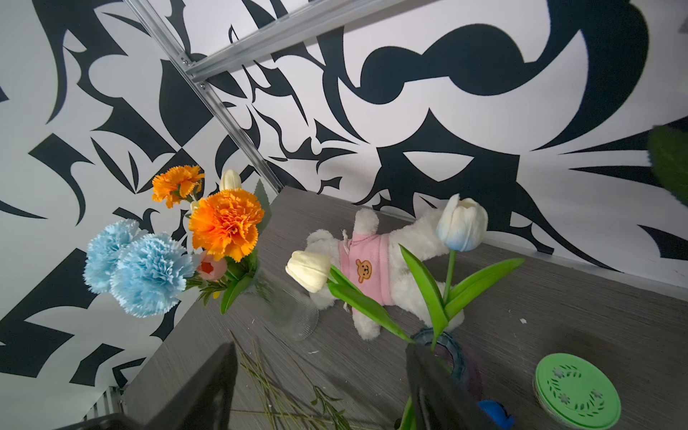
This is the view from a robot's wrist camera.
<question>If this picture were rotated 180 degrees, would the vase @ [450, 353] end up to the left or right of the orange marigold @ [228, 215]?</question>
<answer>left</answer>
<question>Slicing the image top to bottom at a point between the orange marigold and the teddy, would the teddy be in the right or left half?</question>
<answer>right</answer>
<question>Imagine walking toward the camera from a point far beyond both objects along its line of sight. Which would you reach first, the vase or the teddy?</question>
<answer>the teddy</answer>
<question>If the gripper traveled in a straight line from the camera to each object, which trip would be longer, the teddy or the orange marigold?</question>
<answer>the teddy</answer>
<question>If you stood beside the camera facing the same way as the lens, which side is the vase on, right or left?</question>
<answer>right</answer>
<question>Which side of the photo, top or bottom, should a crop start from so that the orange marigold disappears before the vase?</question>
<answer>top</answer>
